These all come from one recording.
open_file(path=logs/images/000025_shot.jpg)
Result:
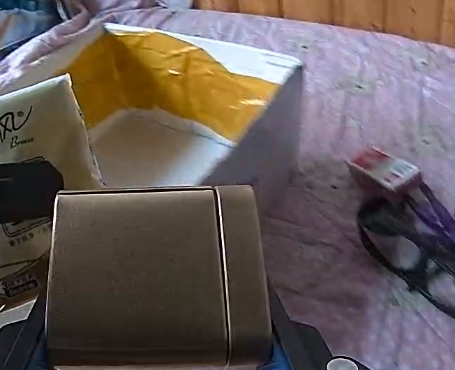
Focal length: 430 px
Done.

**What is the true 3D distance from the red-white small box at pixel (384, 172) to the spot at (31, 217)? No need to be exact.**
31 centimeters

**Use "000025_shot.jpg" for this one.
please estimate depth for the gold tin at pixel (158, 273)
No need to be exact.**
10 centimeters

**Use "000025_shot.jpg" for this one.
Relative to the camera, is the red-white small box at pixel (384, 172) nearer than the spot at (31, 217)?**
No

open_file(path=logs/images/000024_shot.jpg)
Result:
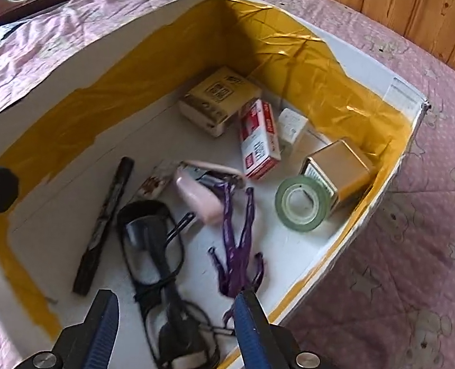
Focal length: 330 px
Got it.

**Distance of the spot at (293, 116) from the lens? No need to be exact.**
32 centimeters

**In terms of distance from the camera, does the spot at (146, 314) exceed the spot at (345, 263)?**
No

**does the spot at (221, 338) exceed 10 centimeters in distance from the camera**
Yes

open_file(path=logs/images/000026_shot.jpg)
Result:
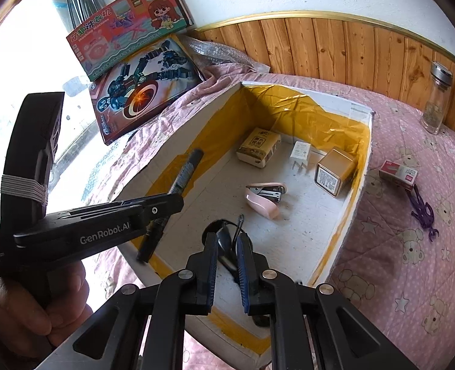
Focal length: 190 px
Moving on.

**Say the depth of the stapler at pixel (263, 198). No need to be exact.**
25 centimeters

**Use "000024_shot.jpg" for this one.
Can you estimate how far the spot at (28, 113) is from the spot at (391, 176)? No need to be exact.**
25 centimeters

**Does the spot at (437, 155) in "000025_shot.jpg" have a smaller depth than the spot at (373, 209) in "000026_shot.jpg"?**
No

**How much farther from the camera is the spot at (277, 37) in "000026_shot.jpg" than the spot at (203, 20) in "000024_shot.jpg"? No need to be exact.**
15 centimeters

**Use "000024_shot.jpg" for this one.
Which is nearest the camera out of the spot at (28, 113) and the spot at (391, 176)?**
The spot at (391, 176)

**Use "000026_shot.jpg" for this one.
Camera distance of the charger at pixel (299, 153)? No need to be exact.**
29 centimeters

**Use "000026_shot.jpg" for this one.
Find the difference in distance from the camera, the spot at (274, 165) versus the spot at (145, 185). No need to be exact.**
9 centimeters

